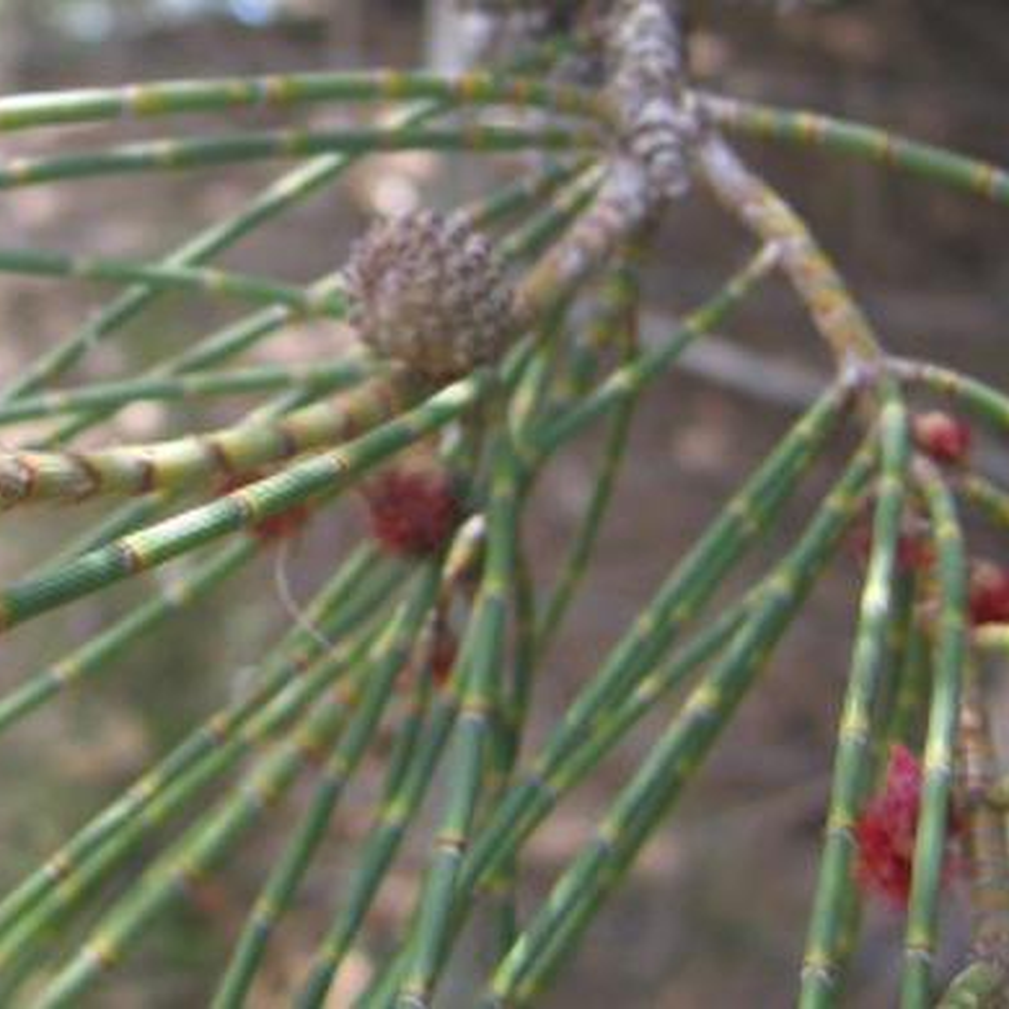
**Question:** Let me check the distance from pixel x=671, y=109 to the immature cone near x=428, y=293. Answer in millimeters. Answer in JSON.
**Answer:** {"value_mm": 38}

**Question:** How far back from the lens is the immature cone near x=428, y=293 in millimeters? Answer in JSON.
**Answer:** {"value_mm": 173}

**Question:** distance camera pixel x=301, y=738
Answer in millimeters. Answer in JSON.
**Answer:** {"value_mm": 186}

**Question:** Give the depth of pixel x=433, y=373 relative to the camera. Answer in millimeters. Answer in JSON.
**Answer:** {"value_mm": 175}

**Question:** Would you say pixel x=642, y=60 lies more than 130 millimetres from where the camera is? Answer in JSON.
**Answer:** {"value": true}

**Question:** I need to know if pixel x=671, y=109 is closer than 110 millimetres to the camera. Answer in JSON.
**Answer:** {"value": false}

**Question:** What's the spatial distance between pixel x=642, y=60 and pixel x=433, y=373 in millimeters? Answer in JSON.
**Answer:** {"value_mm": 41}

